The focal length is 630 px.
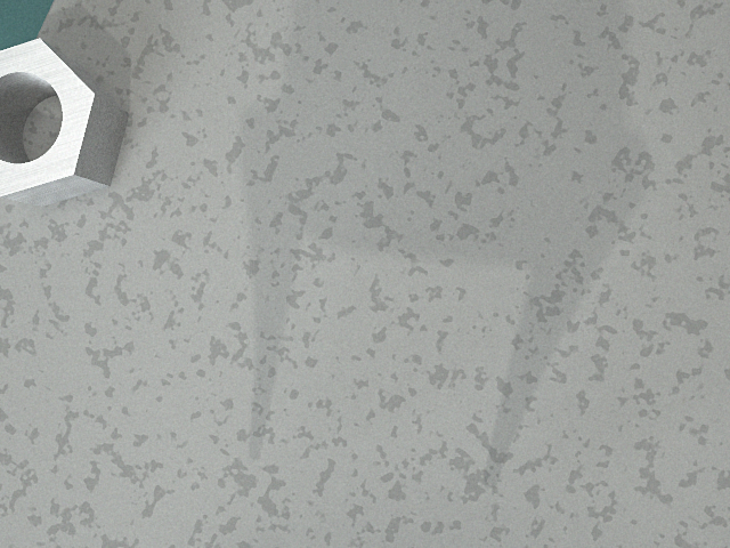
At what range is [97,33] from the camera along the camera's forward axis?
0.619 feet

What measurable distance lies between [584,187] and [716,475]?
8.5cm

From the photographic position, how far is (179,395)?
18.4 cm

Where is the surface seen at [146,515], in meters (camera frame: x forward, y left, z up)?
(0.184, 0.064, -0.071)

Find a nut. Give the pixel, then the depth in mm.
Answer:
(6,111), 181 mm

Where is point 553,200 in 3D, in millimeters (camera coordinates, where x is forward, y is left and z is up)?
(176, -53, 20)

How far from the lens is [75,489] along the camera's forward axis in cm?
18.6

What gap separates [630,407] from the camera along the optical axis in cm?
17.3

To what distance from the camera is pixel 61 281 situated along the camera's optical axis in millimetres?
188

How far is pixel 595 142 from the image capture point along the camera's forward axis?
175 millimetres

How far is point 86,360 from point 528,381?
0.425 feet

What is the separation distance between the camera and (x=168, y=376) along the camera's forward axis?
18.5 centimetres

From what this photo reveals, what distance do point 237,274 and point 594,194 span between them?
4.07 inches

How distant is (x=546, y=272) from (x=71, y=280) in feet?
0.457

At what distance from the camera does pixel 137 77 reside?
187 millimetres
